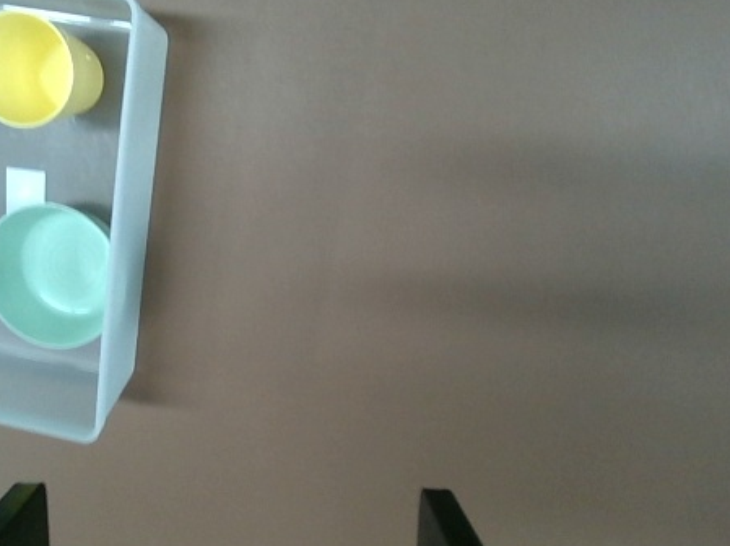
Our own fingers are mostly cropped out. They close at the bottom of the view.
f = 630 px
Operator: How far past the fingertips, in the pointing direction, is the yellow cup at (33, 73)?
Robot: 34.6 centimetres
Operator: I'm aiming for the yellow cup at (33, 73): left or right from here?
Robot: Left
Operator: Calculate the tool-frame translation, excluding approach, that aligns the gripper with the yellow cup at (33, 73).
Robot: Left by 18.0 centimetres; up by 19.8 centimetres
